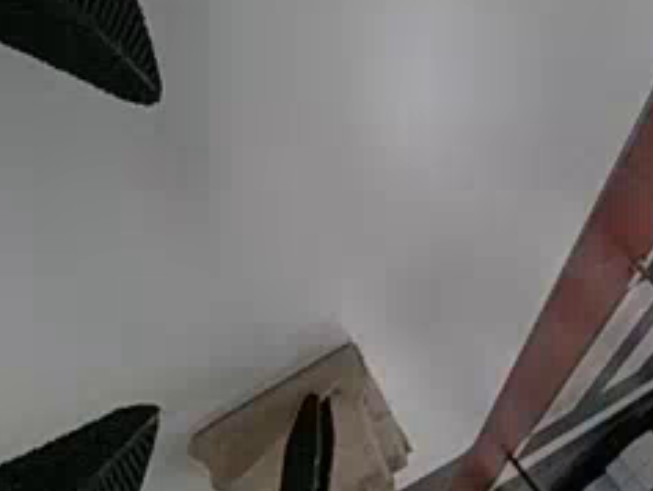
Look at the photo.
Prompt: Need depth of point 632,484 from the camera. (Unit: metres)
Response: 7.583 metres.

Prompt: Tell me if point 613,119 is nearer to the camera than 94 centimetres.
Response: Yep.

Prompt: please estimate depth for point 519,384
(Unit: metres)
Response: 3.991 metres.

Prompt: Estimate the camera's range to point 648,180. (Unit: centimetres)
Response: 265.8 centimetres.

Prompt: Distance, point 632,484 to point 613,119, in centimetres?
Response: 874.8 centimetres.

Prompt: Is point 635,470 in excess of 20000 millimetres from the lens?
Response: Nope.

